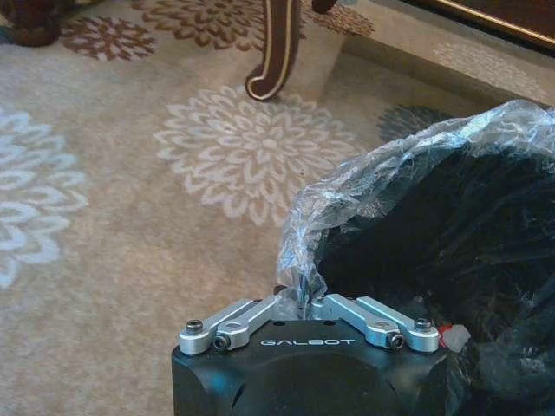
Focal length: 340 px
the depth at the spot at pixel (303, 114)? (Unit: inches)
Roughly 33 in
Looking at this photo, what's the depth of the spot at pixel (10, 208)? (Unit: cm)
Roughly 51 cm
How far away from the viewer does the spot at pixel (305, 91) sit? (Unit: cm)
Roughly 91 cm
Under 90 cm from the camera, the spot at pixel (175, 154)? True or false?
True
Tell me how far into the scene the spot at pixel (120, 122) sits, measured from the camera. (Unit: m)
Roughly 0.68 m
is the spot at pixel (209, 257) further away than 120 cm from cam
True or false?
False
